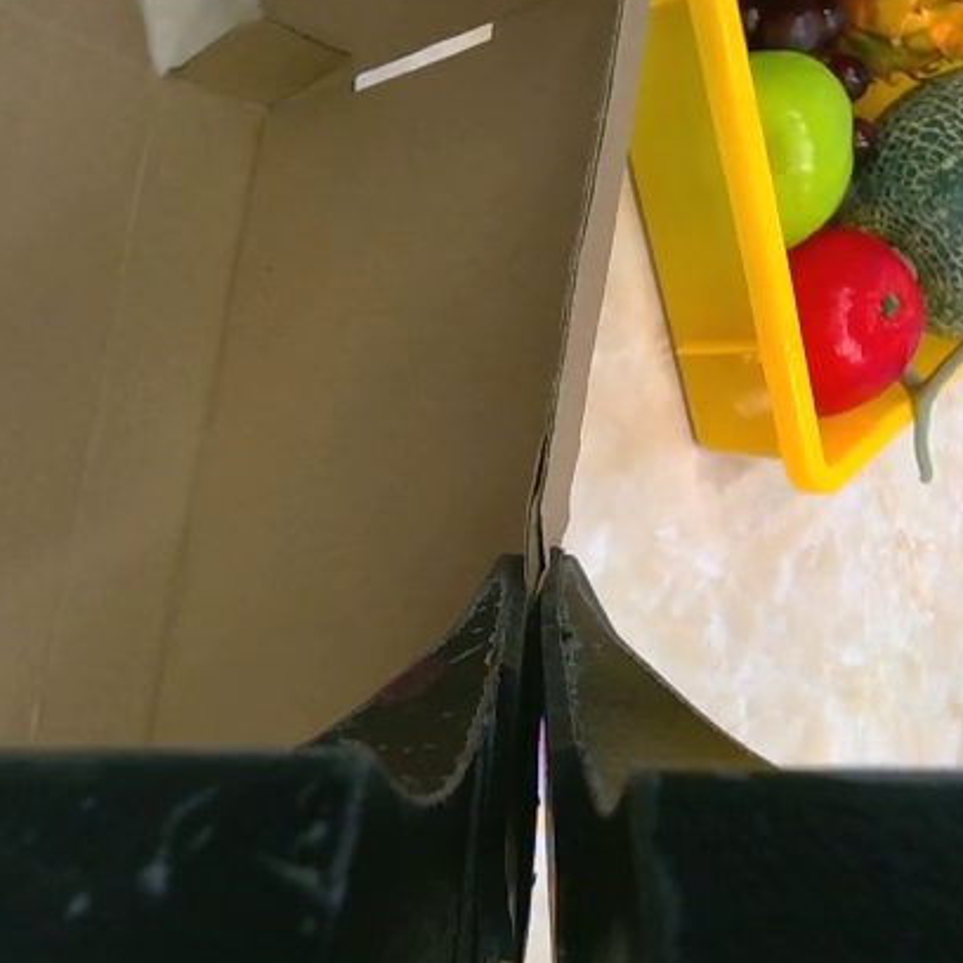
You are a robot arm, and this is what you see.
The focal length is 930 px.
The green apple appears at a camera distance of 324 millimetres.
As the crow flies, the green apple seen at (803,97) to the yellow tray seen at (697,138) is 41 millimetres.
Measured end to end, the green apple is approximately 60 millimetres.
